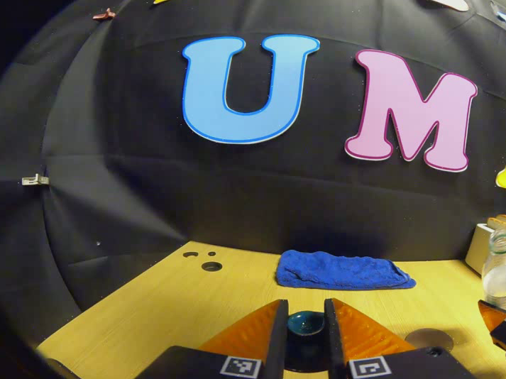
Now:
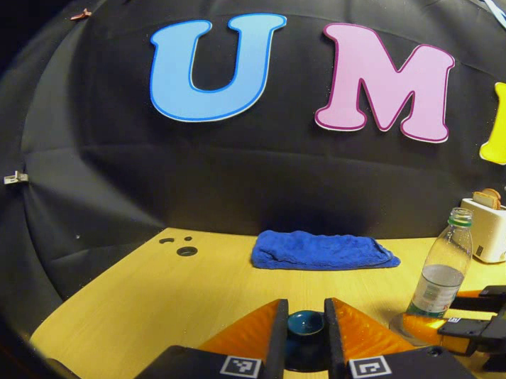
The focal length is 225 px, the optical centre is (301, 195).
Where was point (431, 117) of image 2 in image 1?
[453, 147]
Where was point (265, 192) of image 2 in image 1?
[292, 214]
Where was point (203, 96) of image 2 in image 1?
[237, 117]
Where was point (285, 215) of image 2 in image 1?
[309, 236]
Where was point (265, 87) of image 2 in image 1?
[299, 113]
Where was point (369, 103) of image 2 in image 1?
[396, 133]
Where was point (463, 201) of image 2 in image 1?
[477, 227]
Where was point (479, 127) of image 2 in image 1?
[497, 154]
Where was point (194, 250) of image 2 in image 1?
[219, 265]
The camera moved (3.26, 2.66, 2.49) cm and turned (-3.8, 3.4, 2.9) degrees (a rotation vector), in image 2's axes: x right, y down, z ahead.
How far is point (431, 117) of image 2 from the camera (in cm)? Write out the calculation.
Same point in image 1: (453, 147)
Lens distortion: too large to triangulate
Depth ~ 46.5 cm
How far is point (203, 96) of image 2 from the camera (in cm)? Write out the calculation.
Same point in image 1: (237, 117)
Lens distortion: too large to triangulate
Depth ~ 41.0 cm
